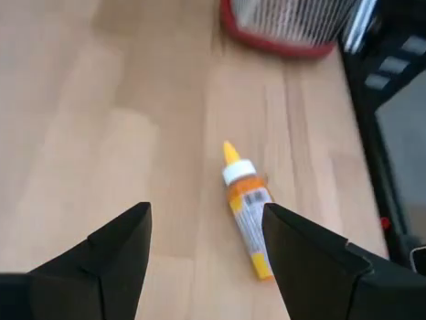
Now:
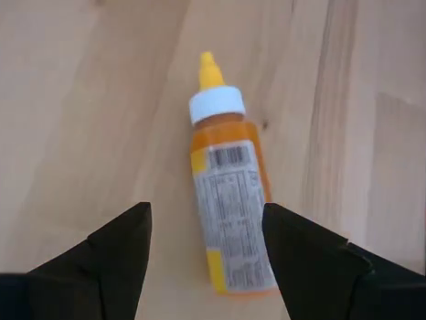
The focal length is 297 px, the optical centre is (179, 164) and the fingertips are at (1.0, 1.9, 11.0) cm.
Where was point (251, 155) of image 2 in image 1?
[266, 195]
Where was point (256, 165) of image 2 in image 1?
[270, 200]
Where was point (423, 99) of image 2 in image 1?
[357, 150]
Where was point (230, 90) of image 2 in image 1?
[245, 161]
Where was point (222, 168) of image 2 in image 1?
[251, 205]
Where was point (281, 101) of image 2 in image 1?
[272, 164]
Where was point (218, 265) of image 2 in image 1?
[262, 260]
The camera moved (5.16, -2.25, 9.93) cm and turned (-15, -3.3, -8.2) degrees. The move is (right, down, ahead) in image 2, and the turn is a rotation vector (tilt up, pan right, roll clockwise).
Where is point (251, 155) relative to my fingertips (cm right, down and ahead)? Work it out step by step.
Match in image 1: (266, 195)
Lens distortion: small
Corrected for the turn = (266, 195) rotated by (15, 3.3, 8.2) degrees = (285, 131)
Disparity in x = 285 − 251 = 34 px
Pixels from centre = 285 − 179 = 106 px
Depth = (focal length × move right − pixels from centre × move ahead) ÷ disparity = (297 × 5.16 − 106 × 9.93) ÷ 34 = (1532.52 − 1052.58) ÷ 34 = 479.94 ÷ 34 = 14.1 cm
Right of the camera = (x − centre x) × depth ÷ focal length = (251 − 179) × 14.1 ÷ 297 = 3.4 cm
Down from the camera = (y − centre y) × depth ÷ focal length = (155 − 164) × 14.1 ÷ 297 = -0.4 cm
Offset = (right, down, depth) − fingertips = (3.4, -0.4, 14.1) − (1.0, 1.9, 11.0) = (2.4, -2.3, 3.1) cm
Between the fingers? no
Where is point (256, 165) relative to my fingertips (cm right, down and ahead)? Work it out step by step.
Match in image 1: (270, 200)
Lens distortion: small
Corrected for the turn = (270, 200) rotated by (15, 3.3, 8.2) degrees = (288, 136)
Disparity in x = 288 − 256 = 32 px
Pixels from centre = 288 − 179 = 109 px
Depth = (focal length × move right − pixels from centre × move ahead) ÷ disparity = (297 × 5.16 − 109 × 9.93) ÷ 32 = (1532.52 − 1082.37) ÷ 32 = 450.15 ÷ 32 = 14.1 cm
Right of the camera = (x − centre x) × depth ÷ focal length = (256 − 179) × 14.1 ÷ 297 = 3.7 cm
Down from the camera = (y − centre y) × depth ÷ focal length = (165 − 164) × 14.1 ÷ 297 = 0.0 cm
Offset = (right, down, depth) − fingertips = (3.7, 0.0, 14.1) − (1.0, 1.9, 11.0) = (2.7, -1.9, 3.1) cm
Between the fingers? no
